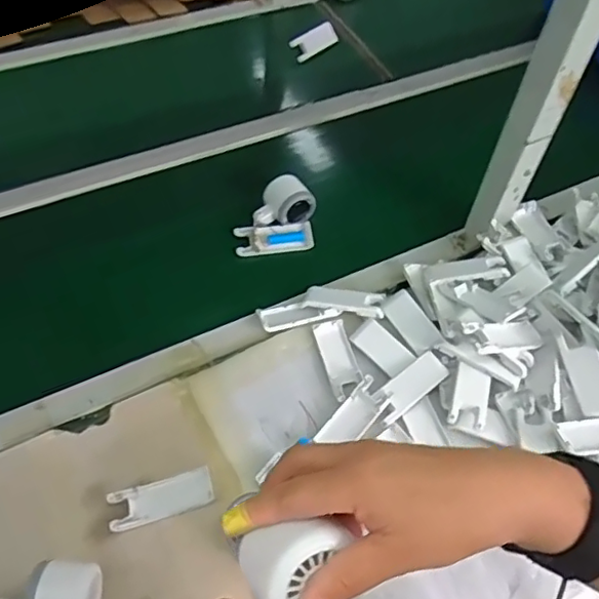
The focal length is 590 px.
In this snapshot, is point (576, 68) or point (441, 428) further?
point (441, 428)

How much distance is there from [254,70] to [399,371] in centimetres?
61.7

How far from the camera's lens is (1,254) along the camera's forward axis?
0.913 m

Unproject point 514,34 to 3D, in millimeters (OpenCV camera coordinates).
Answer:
(318, -392, 874)

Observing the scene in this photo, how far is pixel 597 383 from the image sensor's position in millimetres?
647

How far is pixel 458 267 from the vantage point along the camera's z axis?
0.758 m

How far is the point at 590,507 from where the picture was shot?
289mm

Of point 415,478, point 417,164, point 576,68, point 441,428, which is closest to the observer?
point 415,478

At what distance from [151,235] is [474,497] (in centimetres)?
78.6

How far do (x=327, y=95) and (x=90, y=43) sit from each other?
0.416m

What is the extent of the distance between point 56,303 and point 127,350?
13.3 centimetres

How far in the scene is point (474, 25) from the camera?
3.142 feet

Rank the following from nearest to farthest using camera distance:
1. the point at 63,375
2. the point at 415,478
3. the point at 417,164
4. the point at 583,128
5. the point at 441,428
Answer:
the point at 415,478
the point at 441,428
the point at 417,164
the point at 63,375
the point at 583,128

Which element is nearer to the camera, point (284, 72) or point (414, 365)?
point (414, 365)

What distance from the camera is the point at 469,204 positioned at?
0.833 metres

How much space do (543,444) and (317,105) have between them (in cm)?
65.9

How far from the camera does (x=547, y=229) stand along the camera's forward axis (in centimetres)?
78.3

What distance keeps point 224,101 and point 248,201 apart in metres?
0.199

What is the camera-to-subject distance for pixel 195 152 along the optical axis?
0.980 m

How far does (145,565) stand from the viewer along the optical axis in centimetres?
58.2

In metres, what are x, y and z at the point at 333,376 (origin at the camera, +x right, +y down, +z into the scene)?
(0.040, 0.091, 0.695)

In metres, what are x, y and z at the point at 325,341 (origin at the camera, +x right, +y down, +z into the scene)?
(0.032, 0.050, 0.719)

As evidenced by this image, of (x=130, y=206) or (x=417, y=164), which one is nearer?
(x=417, y=164)
